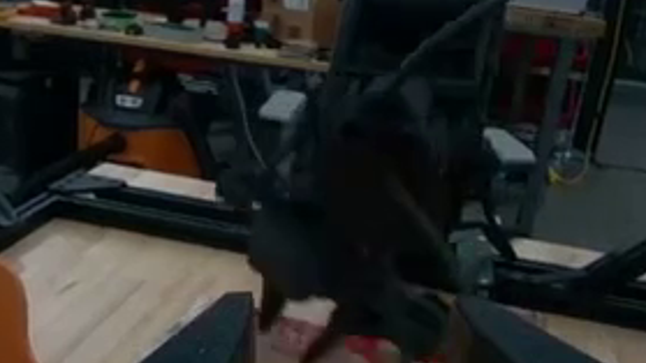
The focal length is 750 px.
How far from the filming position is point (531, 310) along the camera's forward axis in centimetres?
67.6

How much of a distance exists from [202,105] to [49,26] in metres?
0.66

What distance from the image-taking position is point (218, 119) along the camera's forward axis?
10.100 feet

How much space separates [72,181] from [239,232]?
0.690 feet

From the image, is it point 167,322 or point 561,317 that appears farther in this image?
point 561,317

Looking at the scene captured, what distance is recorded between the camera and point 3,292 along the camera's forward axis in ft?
1.21

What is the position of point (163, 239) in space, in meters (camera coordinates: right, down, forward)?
(-0.158, 0.057, 0.731)

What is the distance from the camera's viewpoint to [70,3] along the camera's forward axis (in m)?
3.10

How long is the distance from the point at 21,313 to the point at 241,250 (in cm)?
36.3

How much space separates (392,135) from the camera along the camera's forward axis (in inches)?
13.85

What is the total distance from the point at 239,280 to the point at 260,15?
2.62 metres

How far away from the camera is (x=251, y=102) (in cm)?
296.2

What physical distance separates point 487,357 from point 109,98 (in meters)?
3.00

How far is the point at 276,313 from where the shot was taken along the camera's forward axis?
50.7 cm

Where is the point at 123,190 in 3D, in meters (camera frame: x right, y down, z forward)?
(-0.215, 0.010, 0.797)

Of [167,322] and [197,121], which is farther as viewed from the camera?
[197,121]

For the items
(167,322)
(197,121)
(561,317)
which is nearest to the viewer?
(167,322)

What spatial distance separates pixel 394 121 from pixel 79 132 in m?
2.83

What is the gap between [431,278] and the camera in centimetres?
39.6

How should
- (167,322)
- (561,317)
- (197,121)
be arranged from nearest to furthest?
(167,322)
(561,317)
(197,121)

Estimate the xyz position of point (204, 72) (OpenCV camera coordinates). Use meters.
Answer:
(-0.489, -0.444, 3.074)

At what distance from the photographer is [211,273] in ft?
2.20
